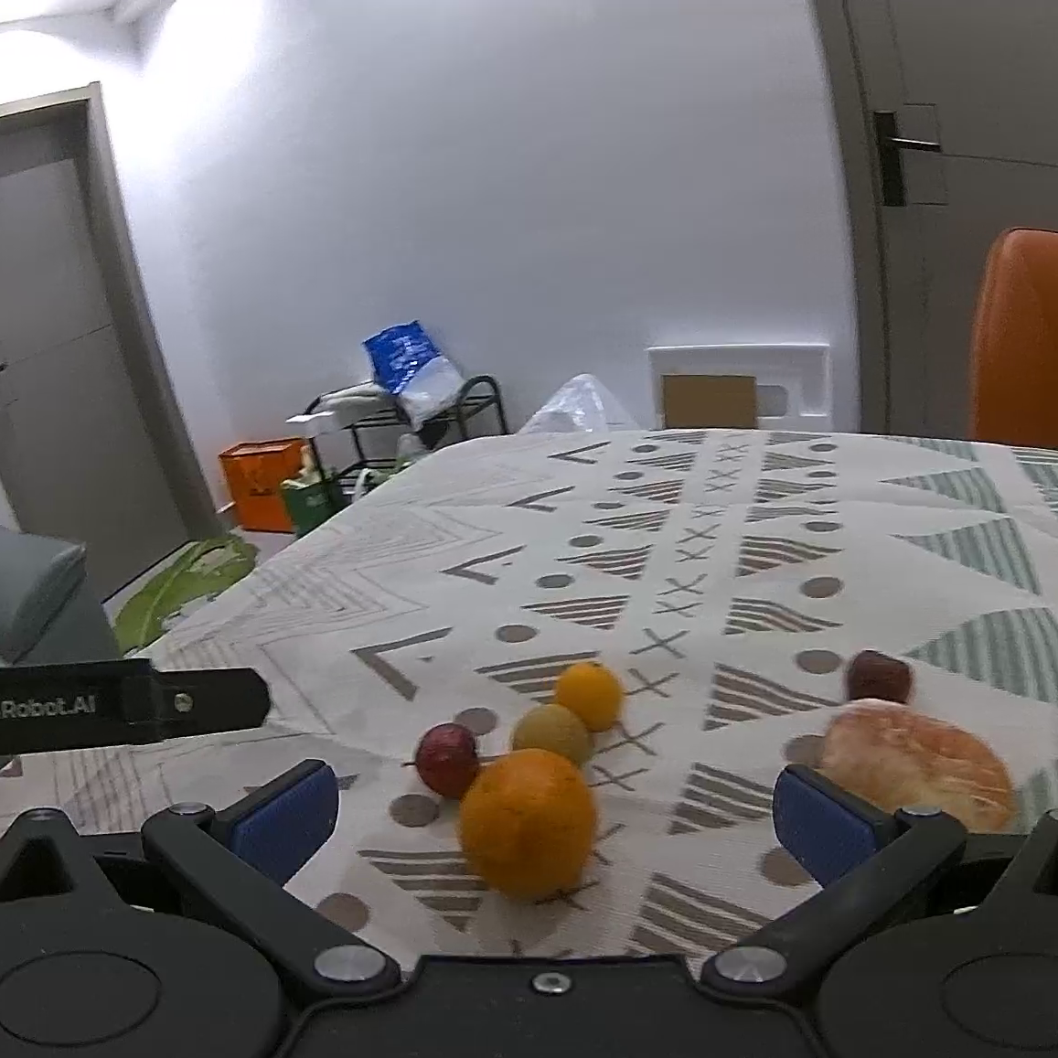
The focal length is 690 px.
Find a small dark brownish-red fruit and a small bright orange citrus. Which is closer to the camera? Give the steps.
Small dark brownish-red fruit: at (448, 761), depth ≈ 22.3 cm
Small bright orange citrus: at (529, 819), depth ≈ 17.6 cm
Compare the depths: 17.6 < 22.3
Closer to the camera: small bright orange citrus
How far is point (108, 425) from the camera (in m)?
2.177
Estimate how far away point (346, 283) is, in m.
1.947
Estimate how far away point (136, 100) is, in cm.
171.5
